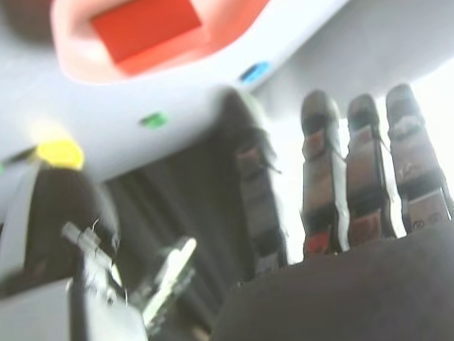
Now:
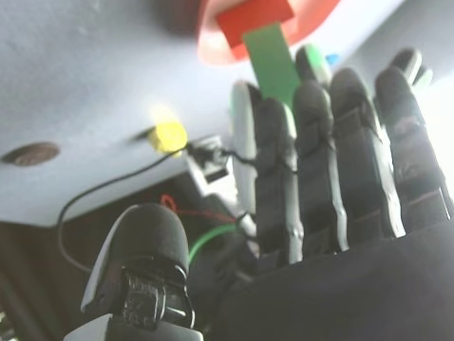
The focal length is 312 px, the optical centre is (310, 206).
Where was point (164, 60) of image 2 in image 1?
[24, 72]
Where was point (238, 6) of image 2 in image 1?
[123, 6]
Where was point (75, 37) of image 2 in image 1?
out of view
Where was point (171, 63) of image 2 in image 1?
[35, 75]
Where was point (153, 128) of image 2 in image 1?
[33, 149]
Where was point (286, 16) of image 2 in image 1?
[191, 24]
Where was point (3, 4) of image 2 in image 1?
out of view
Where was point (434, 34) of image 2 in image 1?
[371, 49]
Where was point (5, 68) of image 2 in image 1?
out of view
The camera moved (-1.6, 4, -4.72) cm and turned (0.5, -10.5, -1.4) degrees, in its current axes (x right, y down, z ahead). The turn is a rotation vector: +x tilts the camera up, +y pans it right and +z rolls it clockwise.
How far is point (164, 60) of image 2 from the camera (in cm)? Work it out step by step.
Match in image 1: (24, 72)
Lens distortion: too large to triangulate
Estimated depth: about 27.6 cm
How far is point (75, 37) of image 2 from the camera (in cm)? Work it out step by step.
Match in image 1: out of view, so can't triangulate
Estimated depth: about 19.9 cm
